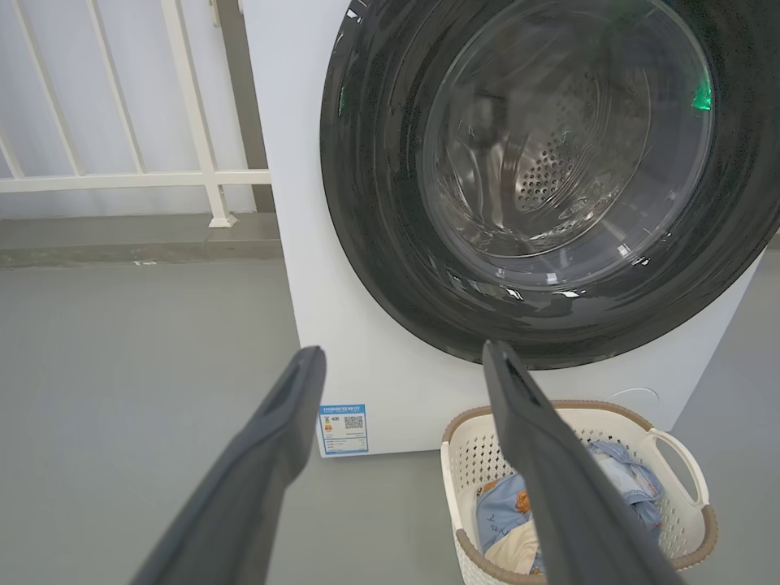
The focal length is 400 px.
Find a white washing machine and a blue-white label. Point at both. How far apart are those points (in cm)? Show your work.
White washing machine: pixel (541, 153), depth ~ 43.7 cm
Blue-white label: pixel (342, 417), depth ~ 53.9 cm
Offset in the image plane ~ 39.8 cm
Depth offset = 53.9 - 43.7 = 10.2 cm
Total distance = sqrt(offset in the image plane**2 + depth offset**2) = sqrt(39.8**2 + 10.2**2) = 41.1 cm
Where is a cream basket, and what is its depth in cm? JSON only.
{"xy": [602, 421], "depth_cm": 54.2}
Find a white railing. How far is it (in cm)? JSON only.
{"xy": [209, 177], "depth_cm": 112.2}
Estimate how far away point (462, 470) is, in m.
0.55
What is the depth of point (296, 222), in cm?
39.8
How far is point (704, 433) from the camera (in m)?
0.66
